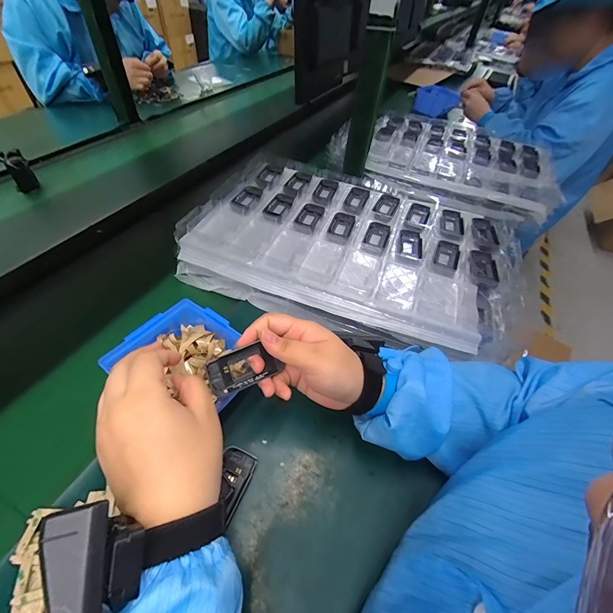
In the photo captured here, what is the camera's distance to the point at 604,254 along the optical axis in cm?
165.0

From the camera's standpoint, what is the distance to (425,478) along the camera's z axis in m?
0.348

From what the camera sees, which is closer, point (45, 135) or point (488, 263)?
point (488, 263)

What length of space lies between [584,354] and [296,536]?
162.7cm

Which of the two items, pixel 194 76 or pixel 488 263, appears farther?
pixel 194 76

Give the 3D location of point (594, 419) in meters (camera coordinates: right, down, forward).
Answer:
(0.208, 0.081, 0.220)

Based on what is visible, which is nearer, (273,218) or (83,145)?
(273,218)

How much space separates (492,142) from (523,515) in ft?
2.794

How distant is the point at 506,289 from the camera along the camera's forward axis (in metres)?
0.439

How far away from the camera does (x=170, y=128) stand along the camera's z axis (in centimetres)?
102.9

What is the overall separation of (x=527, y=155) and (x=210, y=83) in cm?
110.0

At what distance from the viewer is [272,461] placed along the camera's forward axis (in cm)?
33.7

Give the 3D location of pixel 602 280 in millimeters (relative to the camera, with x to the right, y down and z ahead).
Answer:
(1539, -136, 1586)

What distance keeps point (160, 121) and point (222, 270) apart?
32.65 inches

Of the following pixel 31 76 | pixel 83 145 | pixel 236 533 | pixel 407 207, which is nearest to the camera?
pixel 236 533

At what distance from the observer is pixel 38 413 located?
35.2cm

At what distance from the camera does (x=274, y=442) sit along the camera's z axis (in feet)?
1.159

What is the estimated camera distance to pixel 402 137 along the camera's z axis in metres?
0.784

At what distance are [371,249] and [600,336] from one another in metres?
1.548

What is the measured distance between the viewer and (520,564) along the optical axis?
19.2cm

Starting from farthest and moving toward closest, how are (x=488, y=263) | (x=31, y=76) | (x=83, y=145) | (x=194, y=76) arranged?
(x=194, y=76) > (x=31, y=76) > (x=83, y=145) > (x=488, y=263)

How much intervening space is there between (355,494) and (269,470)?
0.096m

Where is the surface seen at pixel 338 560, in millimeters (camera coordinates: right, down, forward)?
(31, 246, 296)
